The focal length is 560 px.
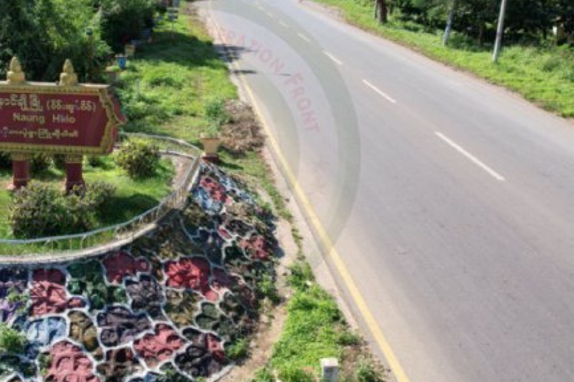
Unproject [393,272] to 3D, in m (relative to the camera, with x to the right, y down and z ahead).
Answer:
(1.64, 1.29, 9.48)

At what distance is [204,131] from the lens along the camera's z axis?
1479 cm

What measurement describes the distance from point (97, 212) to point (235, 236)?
2.35 meters

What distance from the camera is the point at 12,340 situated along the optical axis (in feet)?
20.8

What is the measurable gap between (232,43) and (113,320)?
2455cm

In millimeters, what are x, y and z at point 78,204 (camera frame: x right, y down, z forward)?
(-3159, 222, 8087)

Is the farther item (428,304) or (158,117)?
(158,117)

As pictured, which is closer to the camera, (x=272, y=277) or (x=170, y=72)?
(x=272, y=277)

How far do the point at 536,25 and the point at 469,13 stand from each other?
4.23m

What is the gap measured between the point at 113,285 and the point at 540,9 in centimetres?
3084

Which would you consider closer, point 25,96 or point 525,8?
point 25,96

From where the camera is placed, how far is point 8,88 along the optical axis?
8.22 meters

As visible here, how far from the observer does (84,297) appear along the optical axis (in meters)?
7.07

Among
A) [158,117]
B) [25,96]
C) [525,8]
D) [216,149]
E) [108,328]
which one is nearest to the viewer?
[108,328]

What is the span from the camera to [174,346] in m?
7.09

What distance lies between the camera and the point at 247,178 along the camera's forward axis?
12.5 meters

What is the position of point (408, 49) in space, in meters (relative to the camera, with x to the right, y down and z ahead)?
(6.15, -7.35, 29.86)

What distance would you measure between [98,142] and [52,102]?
97cm

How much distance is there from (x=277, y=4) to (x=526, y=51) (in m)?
30.9

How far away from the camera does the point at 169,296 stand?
767 centimetres

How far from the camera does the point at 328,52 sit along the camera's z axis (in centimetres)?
2725

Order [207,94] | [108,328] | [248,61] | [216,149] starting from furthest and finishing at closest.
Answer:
[248,61] > [207,94] > [216,149] > [108,328]

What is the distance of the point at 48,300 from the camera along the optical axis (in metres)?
6.88
